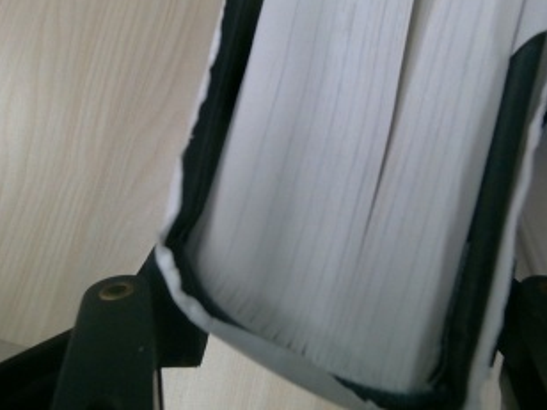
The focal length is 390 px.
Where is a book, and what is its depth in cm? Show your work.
Pixel: (334, 245)
Edges: (193, 131), (516, 209)
Apparent size = sqrt((516 - 193)^2 + (209 - 131)^2) = 332 px
Real size: about 6.0 cm
Distance = focal length * real size / apparent size = 390 * 6.0 / 332 = 7.0 cm
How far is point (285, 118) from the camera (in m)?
0.073
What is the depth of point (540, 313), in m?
0.059
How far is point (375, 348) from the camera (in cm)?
6.5
